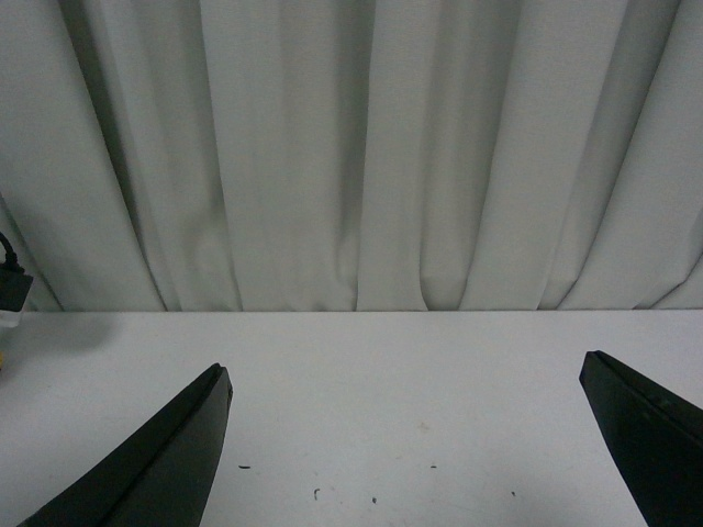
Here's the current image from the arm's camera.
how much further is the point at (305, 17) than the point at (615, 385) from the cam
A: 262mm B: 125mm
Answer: A
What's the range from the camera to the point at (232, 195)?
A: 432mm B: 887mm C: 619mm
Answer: A
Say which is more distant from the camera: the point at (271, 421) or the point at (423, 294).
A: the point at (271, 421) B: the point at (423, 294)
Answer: B
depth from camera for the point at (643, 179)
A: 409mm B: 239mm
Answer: A
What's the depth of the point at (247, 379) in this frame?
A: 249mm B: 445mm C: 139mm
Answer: B
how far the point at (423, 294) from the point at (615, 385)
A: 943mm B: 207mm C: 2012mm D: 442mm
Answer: D
